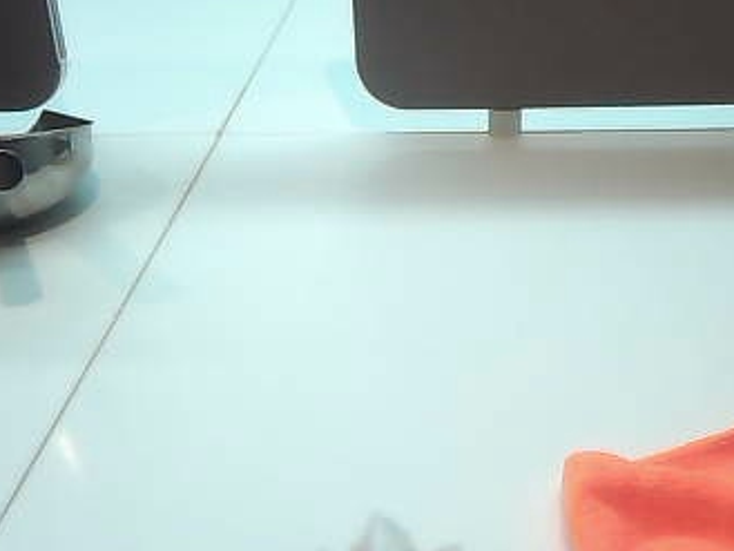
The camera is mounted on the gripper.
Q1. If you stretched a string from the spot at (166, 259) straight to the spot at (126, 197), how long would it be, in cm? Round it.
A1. 10 cm

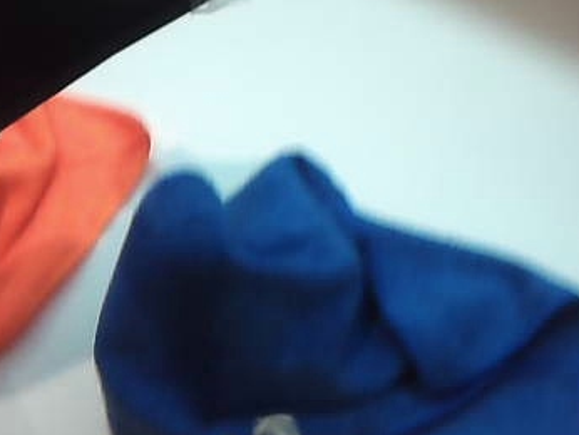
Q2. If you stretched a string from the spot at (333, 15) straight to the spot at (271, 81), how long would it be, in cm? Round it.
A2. 8 cm

